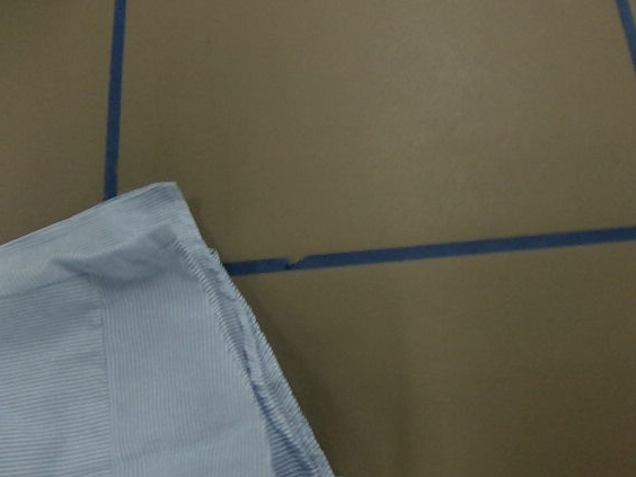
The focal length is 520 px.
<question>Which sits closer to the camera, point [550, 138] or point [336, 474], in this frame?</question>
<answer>Point [336, 474]</answer>
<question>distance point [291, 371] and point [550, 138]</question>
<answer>Approx. 9.5 inches</answer>
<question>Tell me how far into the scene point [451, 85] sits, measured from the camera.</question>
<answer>Approx. 15.2 inches</answer>
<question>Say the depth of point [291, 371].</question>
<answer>Approx. 13.0 inches</answer>
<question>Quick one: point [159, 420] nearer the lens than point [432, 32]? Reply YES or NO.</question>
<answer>YES</answer>
